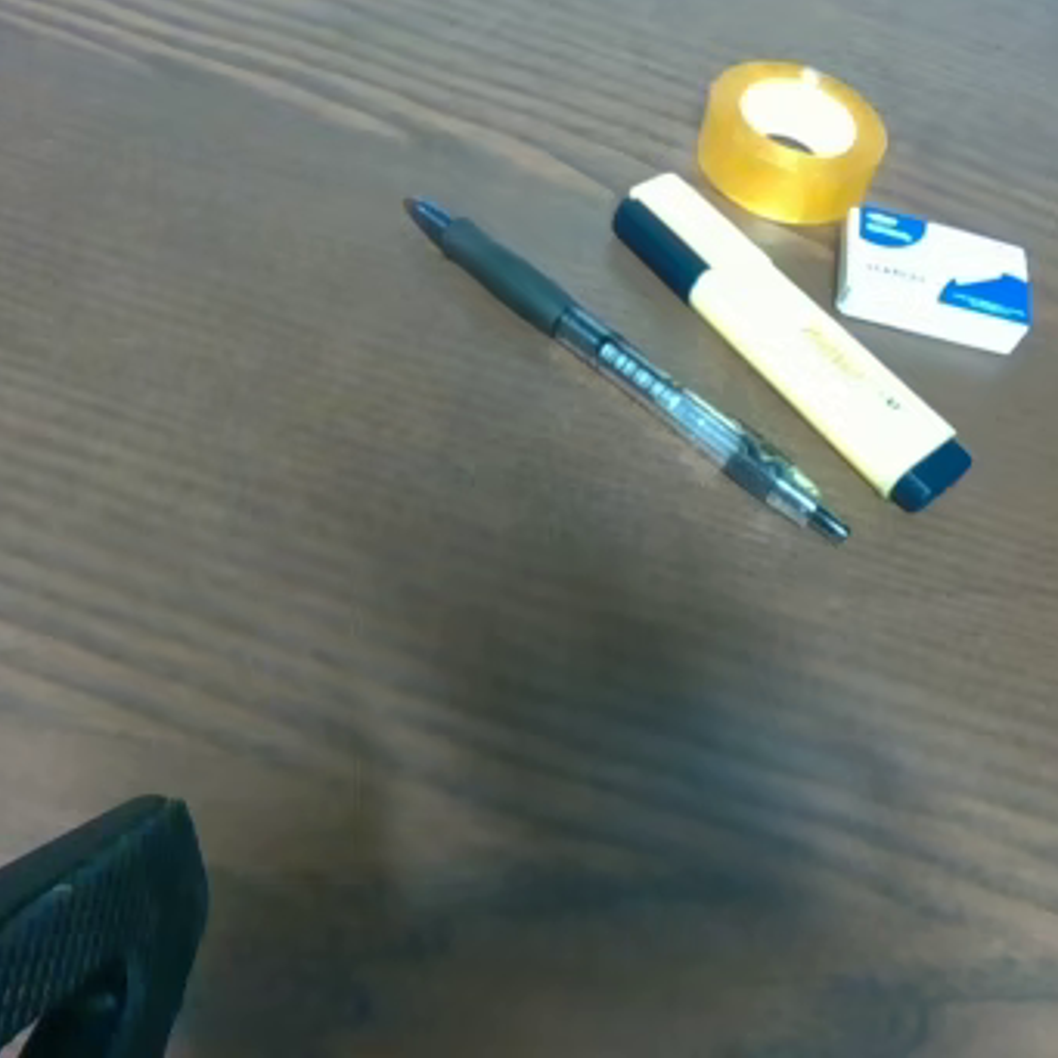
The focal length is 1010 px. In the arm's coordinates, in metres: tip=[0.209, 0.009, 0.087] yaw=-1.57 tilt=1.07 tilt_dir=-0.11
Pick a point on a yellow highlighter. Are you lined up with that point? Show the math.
Yellow highlighter: at (817, 364)
Spot straight below the gripper: (530, 1008)
Offset right in the picture ~ 0.058 m
Offset up in the picture ~ 0.147 m
Picture right, in the arm's axes = (cos(yaw), sin(yaw)) = (cos(-1.57), sin(-1.57)) = (0.001, -1.000)
Picture up, in the arm's axes = (-sin(yaw), cos(yaw)) = (1.000, 0.001)
Move = offset right * picture right + offset up * picture up = 0.058 * (0.001, -1.000) + 0.147 * (1.000, 0.001) = (0.147, -0.058) m
New position = tip + move = (0.209, 0.009) + (0.147, -0.058) = (0.356, -0.049) m
Length of the move = sqrt(0.147**2 + (-0.058)**2) = 0.158 m
Lined up (within 0.02 m)? 0.158 >= 0.02, so no
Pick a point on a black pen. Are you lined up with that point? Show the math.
Black pen: at (529, 293)
Spot straight below the gripper: (530, 1008)
Offset right in the picture ~ -0.015 m
Offset up in the picture ~ 0.161 m
Picture right, in the arm's axes = (cos(yaw), sin(yaw)) = (cos(-1.57), sin(-1.57)) = (0.001, -1.000)
Picture up, in the arm's axes = (-sin(yaw), cos(yaw)) = (1.000, 0.001)
Move = offset right * picture right + offset up * picture up = -0.015 * (0.001, -1.000) + 0.161 * (1.000, 0.001) = (0.161, 0.015) m
New position = tip + move = (0.209, 0.009) + (0.161, 0.015) = (0.370, 0.024) m
Length of the move = sqrt(0.161**2 + 0.015**2) = 0.162 m
Lined up (within 0.02 m)? 0.162 >= 0.02, so no
